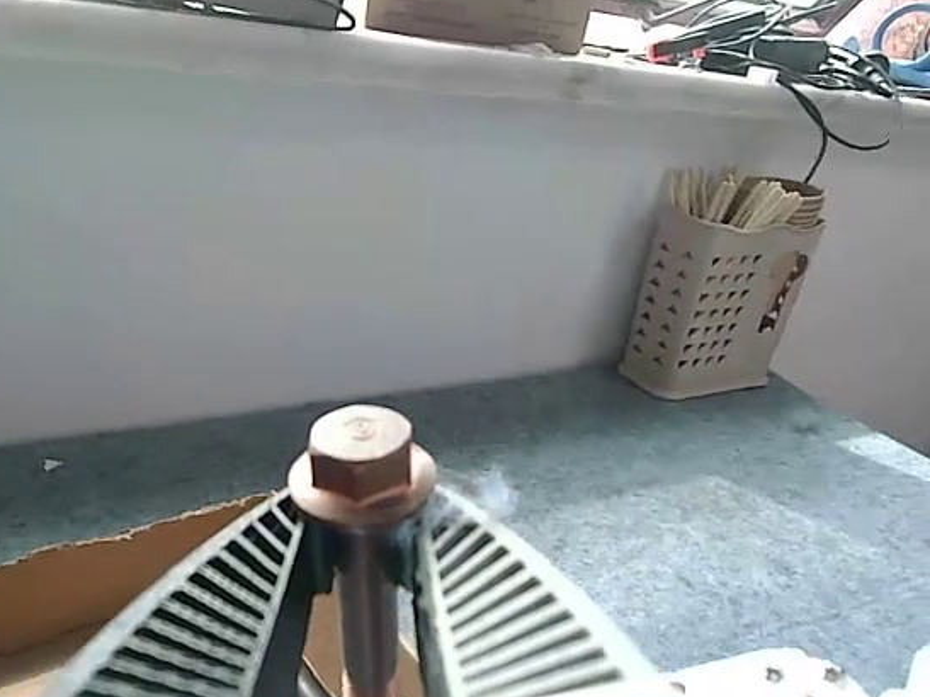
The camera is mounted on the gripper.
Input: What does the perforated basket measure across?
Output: 0.139 m
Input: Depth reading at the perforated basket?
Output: 0.637 m
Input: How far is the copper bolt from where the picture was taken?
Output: 0.125 m
